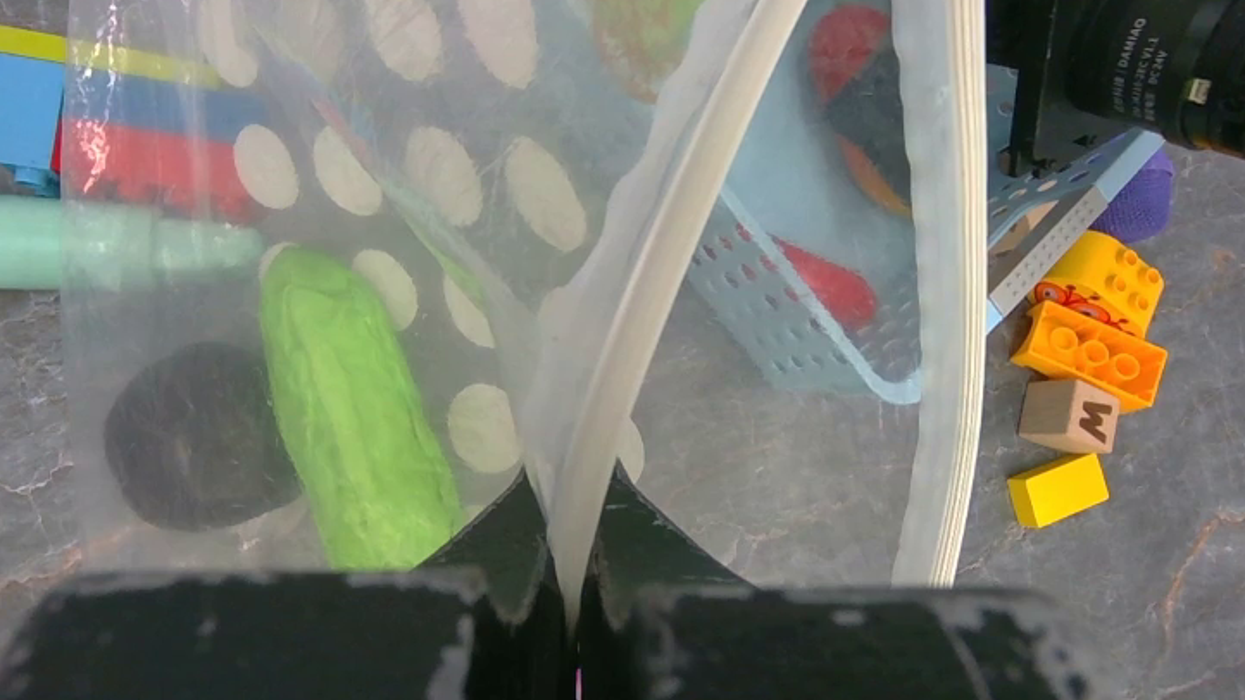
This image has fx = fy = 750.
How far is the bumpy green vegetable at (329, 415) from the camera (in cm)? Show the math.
Real size ≈ 4.4 cm
Opposite edges: (282, 433), (414, 383)
Size in the image = √((414 − 282)² + (433 − 383)²) = 141 px
Depth = focal length × real size ÷ size in the image = 750 × 4.4 ÷ 141 = 23.4 cm
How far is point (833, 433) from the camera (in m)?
0.36
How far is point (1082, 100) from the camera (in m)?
0.24
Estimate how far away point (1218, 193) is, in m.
0.45
